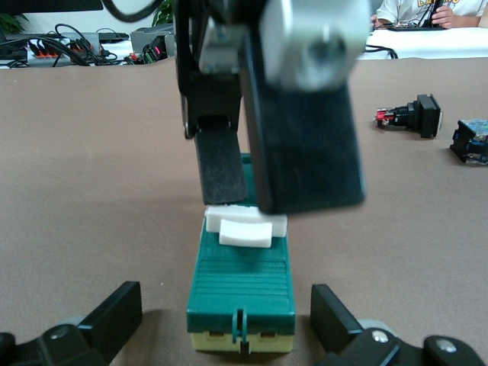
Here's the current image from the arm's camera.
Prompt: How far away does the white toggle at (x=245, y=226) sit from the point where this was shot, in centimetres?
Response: Its depth is about 13.3 centimetres.

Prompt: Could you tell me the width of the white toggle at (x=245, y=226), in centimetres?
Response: That'd be about 1.1 centimetres.

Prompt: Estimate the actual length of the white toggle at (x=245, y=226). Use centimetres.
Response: I'd say 2.3 centimetres.

